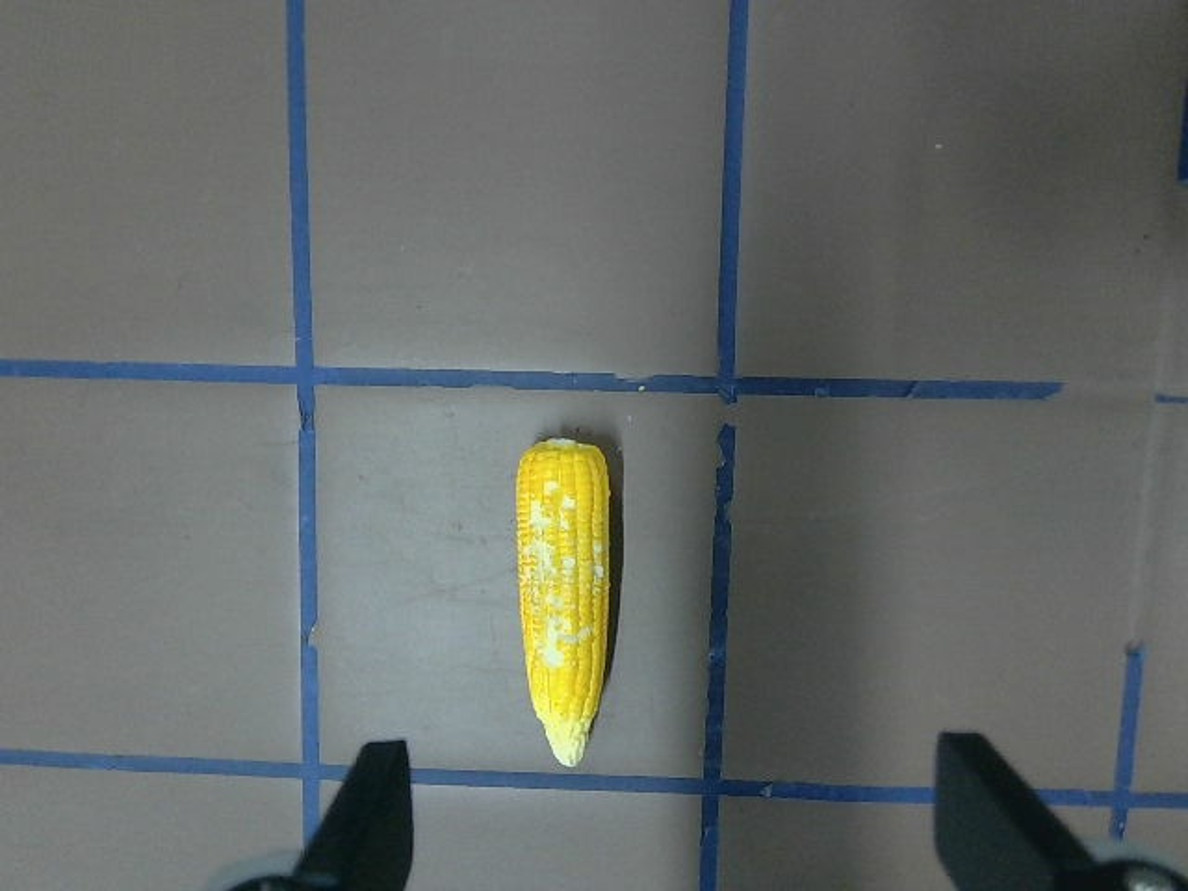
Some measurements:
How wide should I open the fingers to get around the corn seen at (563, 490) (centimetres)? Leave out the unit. 5.2
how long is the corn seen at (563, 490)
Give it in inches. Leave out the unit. 8.0
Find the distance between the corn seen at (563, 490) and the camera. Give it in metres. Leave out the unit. 0.499
